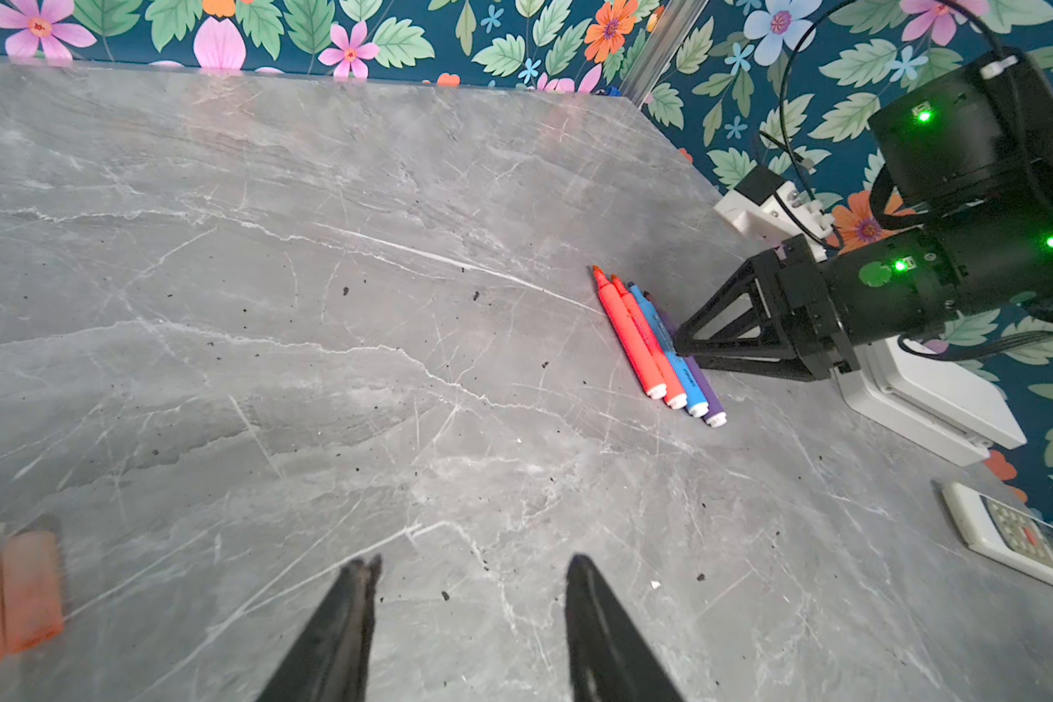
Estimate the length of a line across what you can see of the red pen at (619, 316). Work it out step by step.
Real span ≈ 12.0 cm
Edges: (594, 266), (660, 398)
Apparent span = sqrt((660 - 594)^2 + (398 - 266)^2) = 148 px
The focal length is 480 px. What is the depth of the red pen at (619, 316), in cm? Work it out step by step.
Distance = focal length * real span / apparent span = 480 * 12.0 / 148 = 38.9 cm
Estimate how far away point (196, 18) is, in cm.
40.3
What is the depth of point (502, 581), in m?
0.25
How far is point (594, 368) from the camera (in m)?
0.36
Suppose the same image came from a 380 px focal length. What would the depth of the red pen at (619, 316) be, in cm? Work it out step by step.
Distance = focal length * real span / apparent span = 380 * 12.0 / 148 = 30.8 cm
